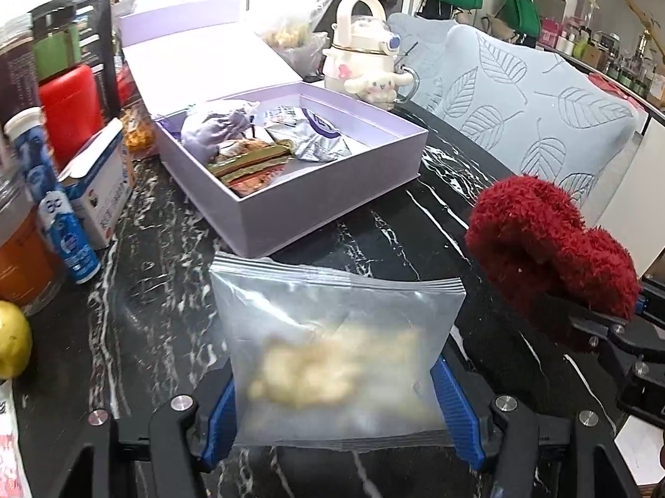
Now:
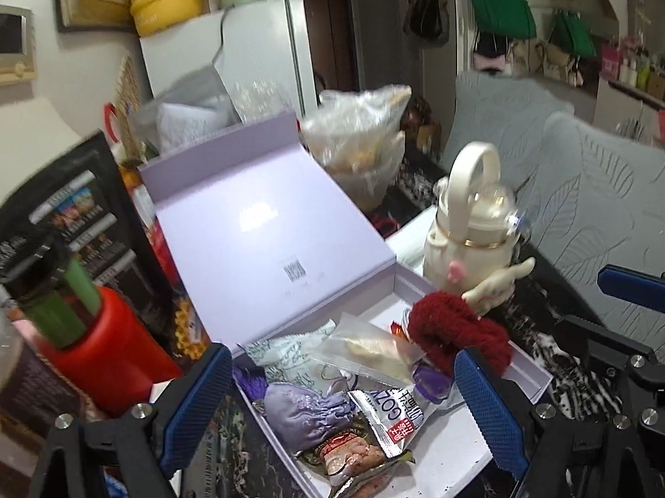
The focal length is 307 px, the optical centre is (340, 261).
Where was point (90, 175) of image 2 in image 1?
[91, 8]
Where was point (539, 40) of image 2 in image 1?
[486, 13]
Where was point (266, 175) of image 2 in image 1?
[211, 33]
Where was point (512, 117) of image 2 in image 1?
[431, 46]
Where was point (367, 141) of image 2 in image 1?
[292, 24]
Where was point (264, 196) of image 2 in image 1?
[208, 43]
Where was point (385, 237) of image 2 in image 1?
hidden
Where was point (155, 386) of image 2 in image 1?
[93, 136]
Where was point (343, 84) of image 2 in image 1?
hidden
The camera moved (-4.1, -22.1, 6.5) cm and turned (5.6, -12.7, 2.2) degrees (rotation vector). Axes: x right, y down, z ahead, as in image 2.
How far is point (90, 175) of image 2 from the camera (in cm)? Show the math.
Match in image 1: (91, 8)
Lens distortion: too large to triangulate
Estimated depth: about 22.9 cm
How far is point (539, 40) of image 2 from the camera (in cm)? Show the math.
Match in image 1: (486, 13)
Lens distortion: too large to triangulate
Estimated depth: about 141.3 cm
